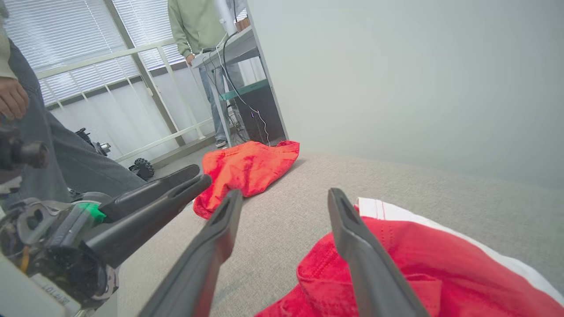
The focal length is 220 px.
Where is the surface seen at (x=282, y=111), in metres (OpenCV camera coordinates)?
(0.003, -0.311, 1.036)

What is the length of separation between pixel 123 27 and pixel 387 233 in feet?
10.56

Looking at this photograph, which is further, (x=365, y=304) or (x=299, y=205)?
(x=299, y=205)

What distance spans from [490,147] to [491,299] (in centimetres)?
55.4

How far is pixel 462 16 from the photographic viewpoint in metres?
0.42

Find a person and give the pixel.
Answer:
(194,27)

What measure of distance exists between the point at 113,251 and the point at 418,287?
19.9cm

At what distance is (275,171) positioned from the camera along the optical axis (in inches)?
17.69

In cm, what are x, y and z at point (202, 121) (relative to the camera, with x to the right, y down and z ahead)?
(-106.1, -73.2, 291.0)

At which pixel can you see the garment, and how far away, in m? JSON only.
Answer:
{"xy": [418, 264], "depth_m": 0.128}

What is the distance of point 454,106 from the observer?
20.04 inches

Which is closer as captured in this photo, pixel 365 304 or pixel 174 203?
pixel 365 304

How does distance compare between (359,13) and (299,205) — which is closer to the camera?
(299,205)

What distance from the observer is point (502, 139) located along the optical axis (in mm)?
466

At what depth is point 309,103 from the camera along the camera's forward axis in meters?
0.88

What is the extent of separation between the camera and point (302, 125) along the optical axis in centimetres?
98.3

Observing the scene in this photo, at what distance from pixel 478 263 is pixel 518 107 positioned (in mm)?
522

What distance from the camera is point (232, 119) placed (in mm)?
2066

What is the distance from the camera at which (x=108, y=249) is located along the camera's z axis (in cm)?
14.3
